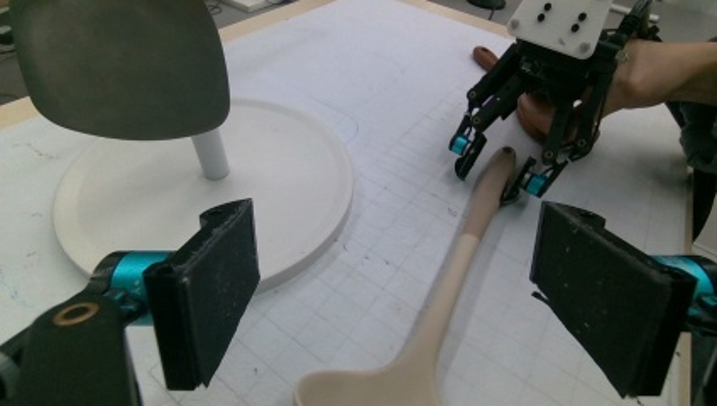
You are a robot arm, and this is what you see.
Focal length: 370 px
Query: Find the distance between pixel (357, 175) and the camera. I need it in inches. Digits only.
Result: 12.0
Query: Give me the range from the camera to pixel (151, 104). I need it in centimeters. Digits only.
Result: 16.2
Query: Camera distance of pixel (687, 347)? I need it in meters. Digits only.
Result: 0.229
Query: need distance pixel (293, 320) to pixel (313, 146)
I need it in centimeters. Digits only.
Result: 15.0
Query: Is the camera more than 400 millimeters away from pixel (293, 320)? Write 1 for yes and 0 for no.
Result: 0
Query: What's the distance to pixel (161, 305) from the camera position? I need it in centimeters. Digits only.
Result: 6.5
